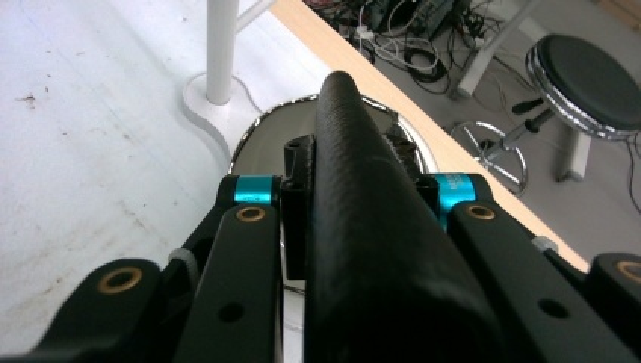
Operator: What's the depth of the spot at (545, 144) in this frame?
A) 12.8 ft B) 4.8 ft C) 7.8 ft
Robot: B
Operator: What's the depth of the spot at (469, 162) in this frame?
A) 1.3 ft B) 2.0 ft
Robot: A
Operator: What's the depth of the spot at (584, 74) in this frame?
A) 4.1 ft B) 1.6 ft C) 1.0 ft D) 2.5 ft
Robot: D
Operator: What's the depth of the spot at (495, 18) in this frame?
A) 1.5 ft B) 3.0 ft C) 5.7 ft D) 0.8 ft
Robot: C
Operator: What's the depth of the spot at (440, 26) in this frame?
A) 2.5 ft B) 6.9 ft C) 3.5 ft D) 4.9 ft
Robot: D
